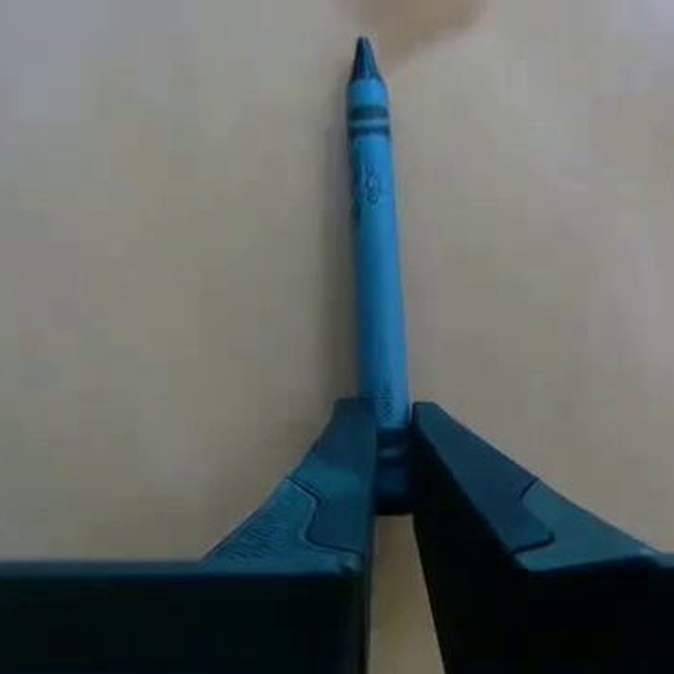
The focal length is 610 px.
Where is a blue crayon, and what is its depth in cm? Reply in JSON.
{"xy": [375, 221], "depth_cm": 9.5}
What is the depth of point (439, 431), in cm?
9.2
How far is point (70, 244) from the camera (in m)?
0.100
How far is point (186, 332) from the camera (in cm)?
9.8
